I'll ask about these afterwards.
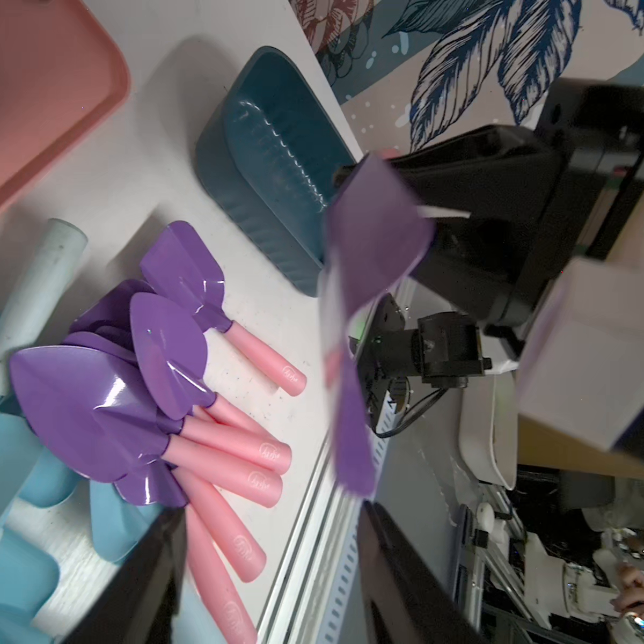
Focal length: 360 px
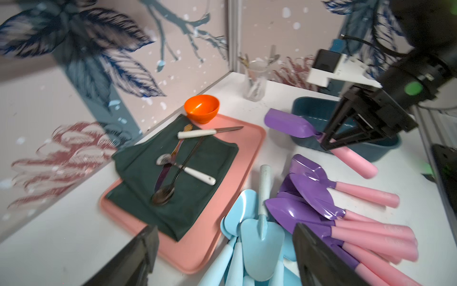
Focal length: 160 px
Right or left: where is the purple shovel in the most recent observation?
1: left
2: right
2
